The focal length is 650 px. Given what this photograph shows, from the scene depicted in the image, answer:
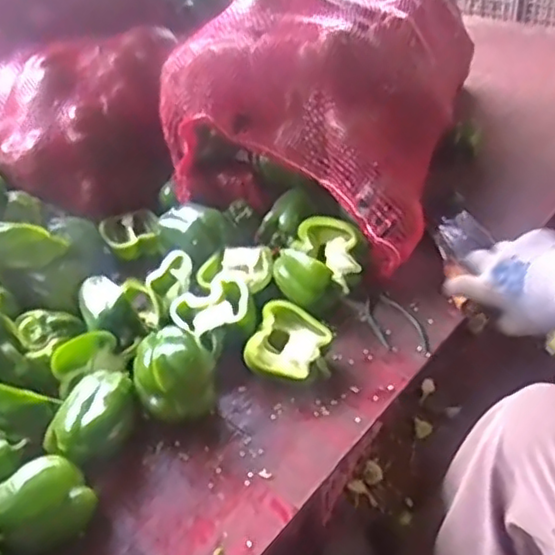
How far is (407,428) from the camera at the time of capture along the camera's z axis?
1.168 metres

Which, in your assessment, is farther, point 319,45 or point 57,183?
point 57,183

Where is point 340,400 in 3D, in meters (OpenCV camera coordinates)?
(0.070, 0.136, 0.720)

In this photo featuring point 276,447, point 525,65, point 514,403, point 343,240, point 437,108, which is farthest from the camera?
point 525,65

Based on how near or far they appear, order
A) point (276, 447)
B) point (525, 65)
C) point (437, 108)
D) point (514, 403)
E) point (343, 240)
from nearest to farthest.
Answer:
point (514, 403), point (276, 447), point (343, 240), point (437, 108), point (525, 65)

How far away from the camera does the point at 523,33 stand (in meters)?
1.621

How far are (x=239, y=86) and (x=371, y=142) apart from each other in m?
0.202

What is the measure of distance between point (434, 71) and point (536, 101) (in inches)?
18.16

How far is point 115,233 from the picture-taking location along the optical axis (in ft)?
3.293

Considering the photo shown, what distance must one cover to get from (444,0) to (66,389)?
36.72 inches

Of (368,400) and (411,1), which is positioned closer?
(368,400)

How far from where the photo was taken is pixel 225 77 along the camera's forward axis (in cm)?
90.0

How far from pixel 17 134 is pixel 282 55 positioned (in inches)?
17.45

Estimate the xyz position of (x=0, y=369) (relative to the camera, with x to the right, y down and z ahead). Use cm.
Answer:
(-31.4, 10.4, 74.7)

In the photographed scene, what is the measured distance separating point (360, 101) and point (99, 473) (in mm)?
586

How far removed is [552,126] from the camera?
50.16 inches

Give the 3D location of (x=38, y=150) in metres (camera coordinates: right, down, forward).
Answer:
(-0.361, -0.192, 0.982)

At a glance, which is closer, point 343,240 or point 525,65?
point 343,240

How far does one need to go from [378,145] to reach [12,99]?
59.1cm

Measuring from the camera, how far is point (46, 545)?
587mm

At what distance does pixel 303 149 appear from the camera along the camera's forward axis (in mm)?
903

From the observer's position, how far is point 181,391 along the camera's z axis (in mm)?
672

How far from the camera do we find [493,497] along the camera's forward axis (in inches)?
24.16
